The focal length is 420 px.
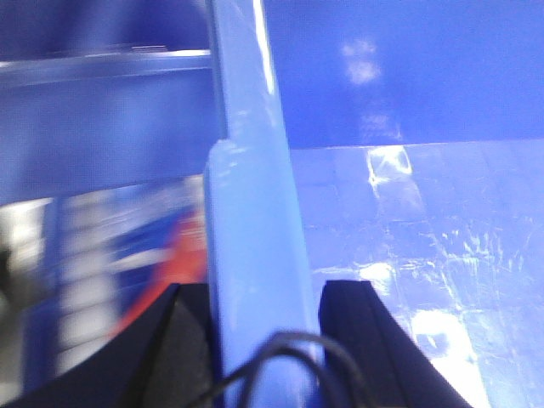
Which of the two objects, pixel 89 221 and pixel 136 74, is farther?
pixel 89 221

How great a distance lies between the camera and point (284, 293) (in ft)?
0.302

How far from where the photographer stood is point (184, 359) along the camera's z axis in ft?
0.284

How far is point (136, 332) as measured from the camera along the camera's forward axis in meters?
0.087

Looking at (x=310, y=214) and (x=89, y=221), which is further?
(x=89, y=221)

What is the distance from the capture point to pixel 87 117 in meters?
0.367

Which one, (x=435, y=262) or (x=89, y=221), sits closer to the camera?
(x=435, y=262)

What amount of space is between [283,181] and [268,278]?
27 mm

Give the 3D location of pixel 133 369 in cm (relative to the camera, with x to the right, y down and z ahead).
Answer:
(-2.2, 3.1, 7.2)

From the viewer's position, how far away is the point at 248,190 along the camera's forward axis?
0.106 m

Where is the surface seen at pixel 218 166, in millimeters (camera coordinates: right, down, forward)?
(-11, -5, 109)

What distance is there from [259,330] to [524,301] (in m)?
0.265

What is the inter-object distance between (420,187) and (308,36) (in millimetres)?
152

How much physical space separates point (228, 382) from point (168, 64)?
303 millimetres

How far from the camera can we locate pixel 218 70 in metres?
0.128

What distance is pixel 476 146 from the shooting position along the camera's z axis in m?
0.335

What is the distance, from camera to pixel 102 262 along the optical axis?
1.503 feet
